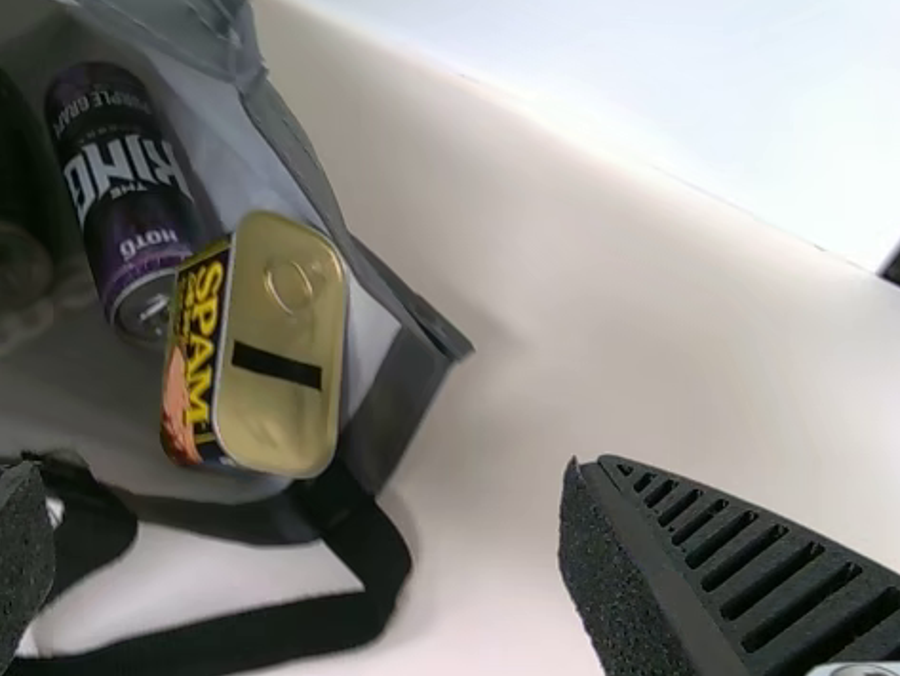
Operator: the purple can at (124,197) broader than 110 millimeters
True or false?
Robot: False
